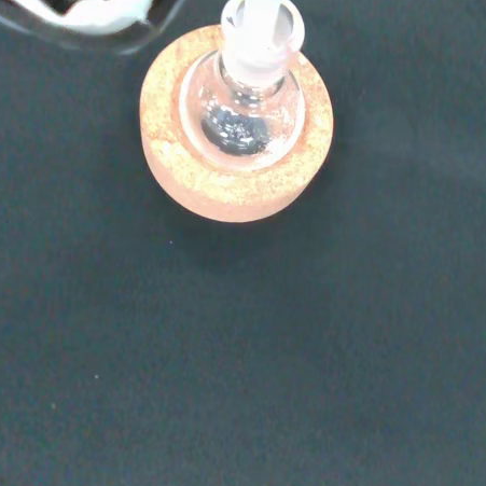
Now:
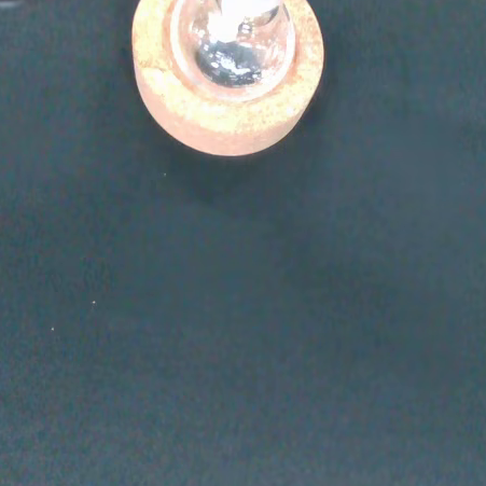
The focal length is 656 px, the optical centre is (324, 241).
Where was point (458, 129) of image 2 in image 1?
[467, 191]
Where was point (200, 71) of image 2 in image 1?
[209, 141]
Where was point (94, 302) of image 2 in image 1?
[96, 376]
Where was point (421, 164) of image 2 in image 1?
[431, 227]
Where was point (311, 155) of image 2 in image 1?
[320, 220]
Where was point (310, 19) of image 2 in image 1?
[320, 88]
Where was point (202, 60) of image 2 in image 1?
[210, 131]
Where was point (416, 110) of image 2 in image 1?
[425, 172]
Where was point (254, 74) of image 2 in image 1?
[264, 143]
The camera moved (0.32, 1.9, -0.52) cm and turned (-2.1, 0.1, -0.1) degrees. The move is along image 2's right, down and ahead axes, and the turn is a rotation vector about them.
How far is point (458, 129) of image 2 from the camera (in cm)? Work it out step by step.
Same point in image 1: (467, 191)
Lens distortion: small
Without the rotation = (467, 191) rotated by (2.1, -0.1, 0.1) degrees = (466, 167)
Shift in y = 167 − 129 = 38 px
Pixels from centre = 167 − 241 = -74 px
Depth = (focal length × move down − pixels from centre × move ahead) ÷ shift = (656 × 1.9 − (-74) × (-0.52)) ÷ 38 = (1246.4 − 38.48) ÷ 38 = 1207.92 ÷ 38 = 31.8 cm
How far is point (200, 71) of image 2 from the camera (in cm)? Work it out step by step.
Same point in image 1: (209, 141)
Lens distortion: small
Without the rotation = (209, 141) rotated by (2.1, -0.1, 0.1) degrees = (207, 116)
Shift in y = 116 − 71 = 45 px
Pixels from centre = 116 − 241 = -125 px
Depth = (focal length × move down − pixels from centre × move ahead) ÷ shift = (656 × 1.9 − (-125) × (-0.52)) ÷ 45 = (1246.4 − 65) ÷ 45 = 1181.4 ÷ 45 = 26.3 cm
